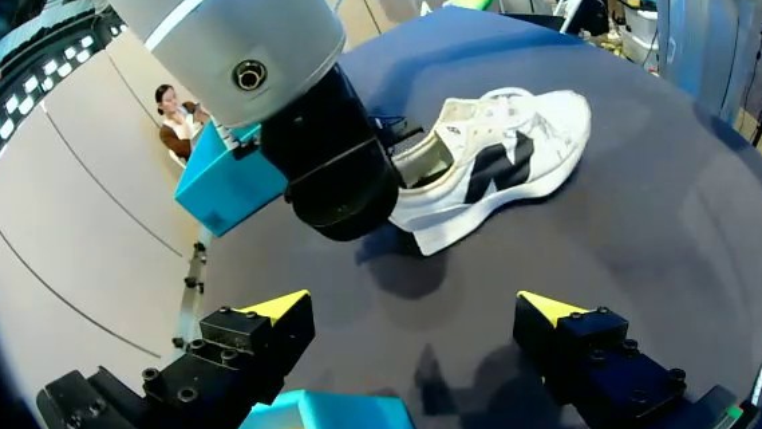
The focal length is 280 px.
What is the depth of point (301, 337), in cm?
8.9
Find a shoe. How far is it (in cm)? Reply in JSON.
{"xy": [496, 149], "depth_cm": 28.2}
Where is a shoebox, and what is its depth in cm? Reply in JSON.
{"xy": [222, 188], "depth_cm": 44.2}
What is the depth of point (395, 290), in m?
0.308
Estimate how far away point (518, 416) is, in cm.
17.9
